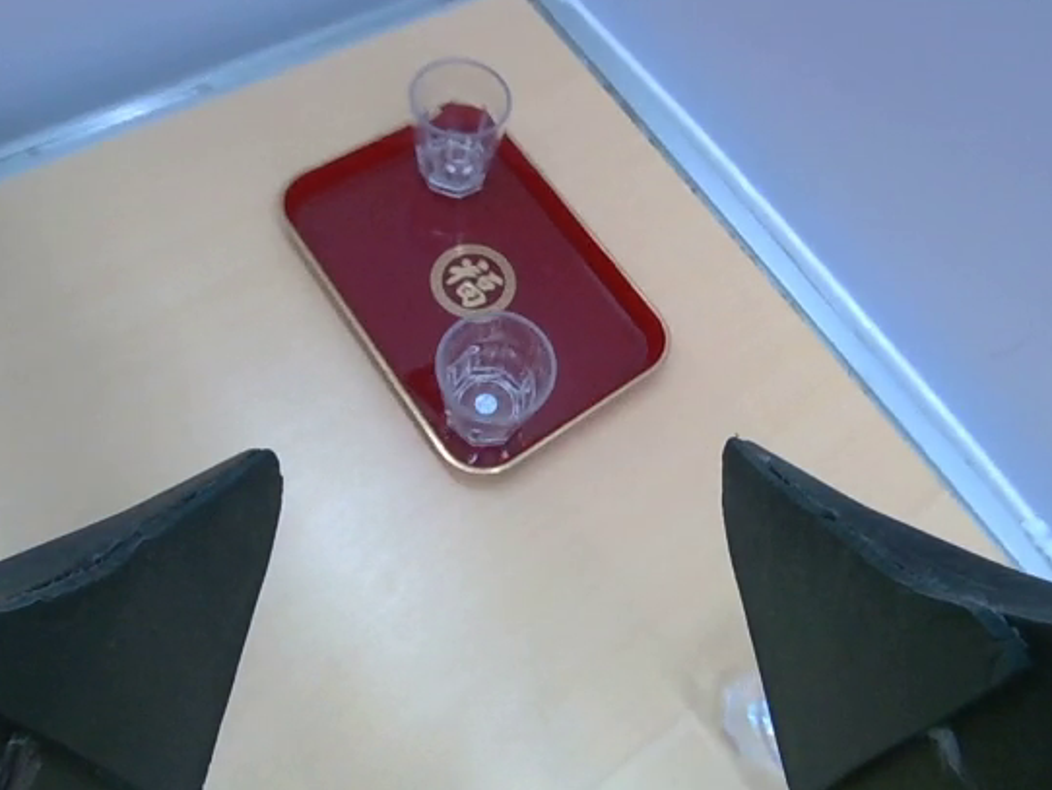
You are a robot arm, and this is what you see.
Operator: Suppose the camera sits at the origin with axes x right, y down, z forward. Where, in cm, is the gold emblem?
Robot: (-3.5, -5.8, 50.4)
